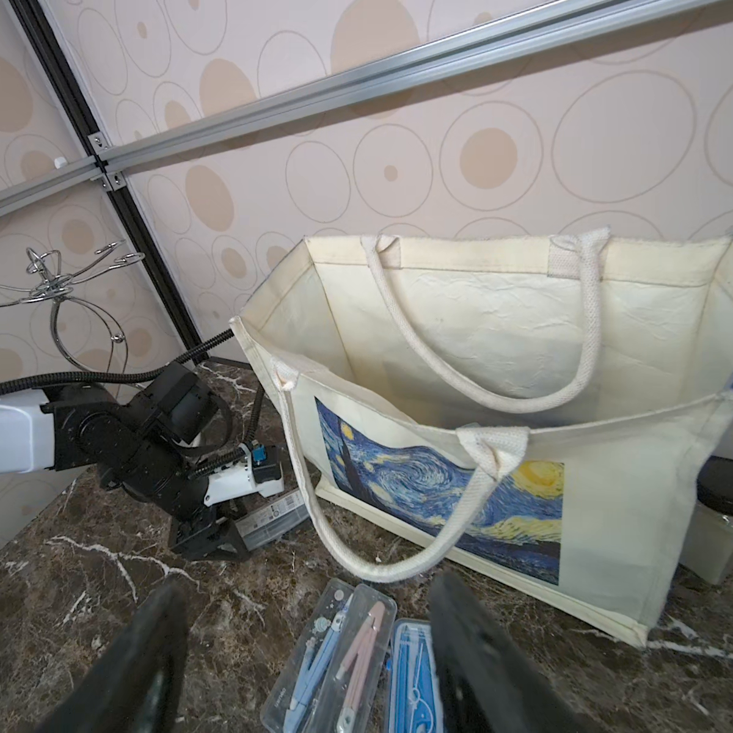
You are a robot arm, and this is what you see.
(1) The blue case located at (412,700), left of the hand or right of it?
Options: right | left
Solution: right
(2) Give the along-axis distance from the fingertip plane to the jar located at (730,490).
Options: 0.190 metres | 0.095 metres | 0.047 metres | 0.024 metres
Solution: 0.190 metres
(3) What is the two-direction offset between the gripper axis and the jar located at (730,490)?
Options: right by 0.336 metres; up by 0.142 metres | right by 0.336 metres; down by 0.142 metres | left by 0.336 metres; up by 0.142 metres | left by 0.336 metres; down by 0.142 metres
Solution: right by 0.336 metres; down by 0.142 metres
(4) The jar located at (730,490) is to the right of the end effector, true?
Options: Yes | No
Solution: Yes
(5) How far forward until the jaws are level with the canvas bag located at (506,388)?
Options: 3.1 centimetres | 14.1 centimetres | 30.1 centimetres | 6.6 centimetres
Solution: 30.1 centimetres
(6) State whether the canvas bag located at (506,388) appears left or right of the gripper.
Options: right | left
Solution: right
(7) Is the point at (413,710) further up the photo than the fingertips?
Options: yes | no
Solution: no
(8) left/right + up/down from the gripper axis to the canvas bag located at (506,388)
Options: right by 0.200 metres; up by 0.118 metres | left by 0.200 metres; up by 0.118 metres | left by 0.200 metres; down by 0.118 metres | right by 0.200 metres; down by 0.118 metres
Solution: right by 0.200 metres; down by 0.118 metres
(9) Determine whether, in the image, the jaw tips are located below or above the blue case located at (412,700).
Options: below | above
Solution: above
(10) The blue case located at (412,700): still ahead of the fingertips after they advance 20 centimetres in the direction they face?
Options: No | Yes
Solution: No
